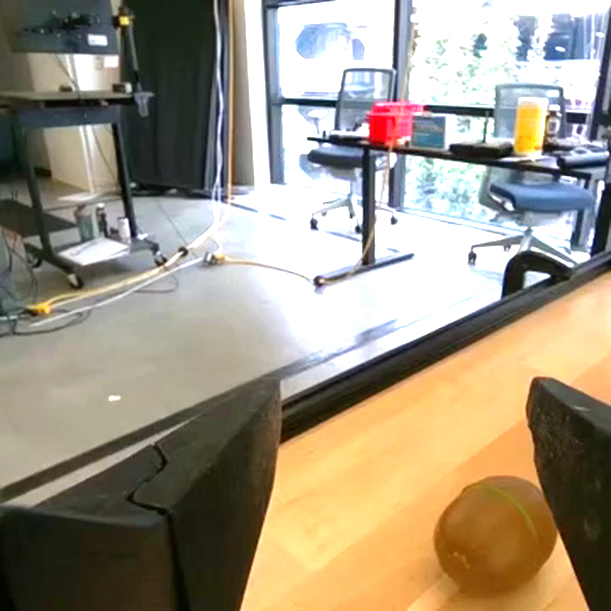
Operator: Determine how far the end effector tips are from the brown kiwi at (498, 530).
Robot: 7.1 inches
